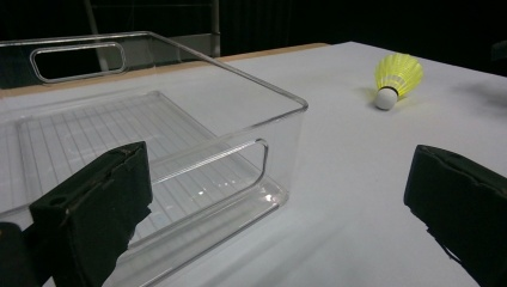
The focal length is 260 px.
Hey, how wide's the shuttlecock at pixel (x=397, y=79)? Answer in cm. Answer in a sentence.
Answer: Edge to edge, the shuttlecock at pixel (x=397, y=79) spans 5.7 cm.
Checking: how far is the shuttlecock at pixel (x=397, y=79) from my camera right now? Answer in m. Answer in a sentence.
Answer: The shuttlecock at pixel (x=397, y=79) lies at roughly 0.344 m from the camera.
